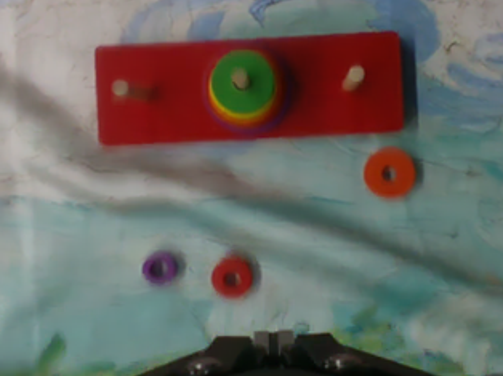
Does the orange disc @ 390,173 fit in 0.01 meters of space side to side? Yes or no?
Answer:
no
